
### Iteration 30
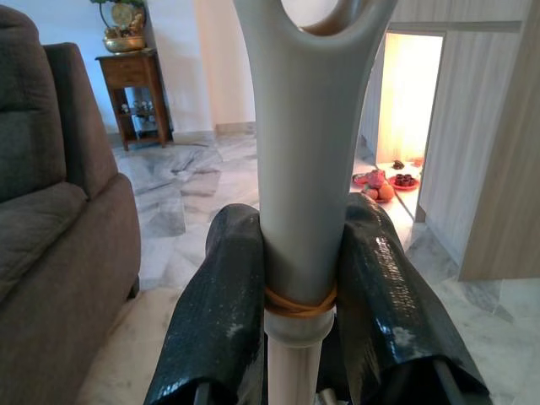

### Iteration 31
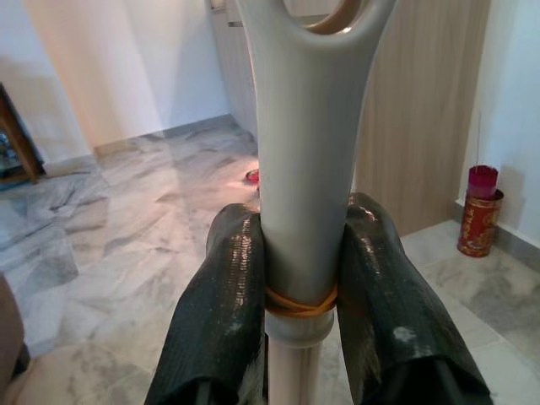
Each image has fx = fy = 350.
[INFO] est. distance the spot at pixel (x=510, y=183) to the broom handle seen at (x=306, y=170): 49.8 inches.
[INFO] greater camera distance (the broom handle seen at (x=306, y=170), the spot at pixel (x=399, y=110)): The spot at pixel (x=399, y=110).
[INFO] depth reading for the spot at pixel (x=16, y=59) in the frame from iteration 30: 31.1 inches.
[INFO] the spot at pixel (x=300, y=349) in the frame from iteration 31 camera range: 3.8 inches.
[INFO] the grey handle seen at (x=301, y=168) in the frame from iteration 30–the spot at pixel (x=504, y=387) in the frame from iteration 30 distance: 41.4 inches.
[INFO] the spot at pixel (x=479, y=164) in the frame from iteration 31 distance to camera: 46.2 inches.
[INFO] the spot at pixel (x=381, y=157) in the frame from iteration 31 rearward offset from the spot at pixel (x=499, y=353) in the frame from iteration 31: 8.4 inches.
